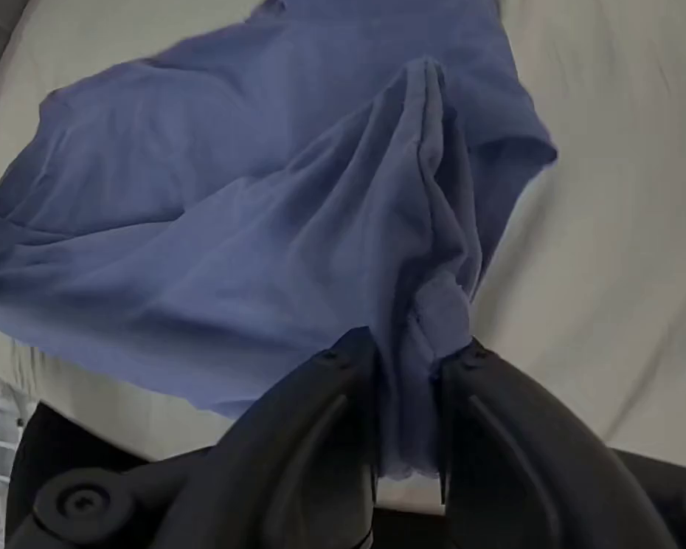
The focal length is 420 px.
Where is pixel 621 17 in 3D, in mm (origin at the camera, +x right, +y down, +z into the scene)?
(190, -166, 202)

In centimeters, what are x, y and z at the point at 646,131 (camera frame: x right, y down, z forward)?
(18.4, -7.7, 19.8)

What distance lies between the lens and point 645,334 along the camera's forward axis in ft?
0.645

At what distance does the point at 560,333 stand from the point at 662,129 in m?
0.140

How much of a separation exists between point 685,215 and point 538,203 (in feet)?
0.302

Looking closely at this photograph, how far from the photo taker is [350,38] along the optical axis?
0.926 ft

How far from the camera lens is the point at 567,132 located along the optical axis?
0.723 ft

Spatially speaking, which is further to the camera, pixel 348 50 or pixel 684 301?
pixel 348 50

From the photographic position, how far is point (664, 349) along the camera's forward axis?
0.191 m

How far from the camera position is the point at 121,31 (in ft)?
1.533

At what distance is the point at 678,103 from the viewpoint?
0.187 metres

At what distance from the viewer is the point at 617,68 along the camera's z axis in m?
0.205

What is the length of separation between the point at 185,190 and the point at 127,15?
0.349 meters

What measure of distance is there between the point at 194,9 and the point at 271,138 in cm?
23.9

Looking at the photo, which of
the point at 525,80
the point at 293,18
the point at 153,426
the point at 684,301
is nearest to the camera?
the point at 684,301

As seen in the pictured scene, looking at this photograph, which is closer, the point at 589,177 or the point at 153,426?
the point at 589,177

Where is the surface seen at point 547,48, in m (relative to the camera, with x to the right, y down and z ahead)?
(0.136, -0.146, 0.226)

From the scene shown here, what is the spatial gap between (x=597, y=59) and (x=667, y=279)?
0.149m

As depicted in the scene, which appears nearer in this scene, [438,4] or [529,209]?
[529,209]

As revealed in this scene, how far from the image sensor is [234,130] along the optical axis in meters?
0.326

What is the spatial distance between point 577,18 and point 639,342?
0.717 ft

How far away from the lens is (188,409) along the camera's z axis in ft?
1.153

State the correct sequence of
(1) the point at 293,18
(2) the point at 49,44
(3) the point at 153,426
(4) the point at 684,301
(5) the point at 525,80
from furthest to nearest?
(2) the point at 49,44 > (3) the point at 153,426 > (1) the point at 293,18 > (5) the point at 525,80 > (4) the point at 684,301
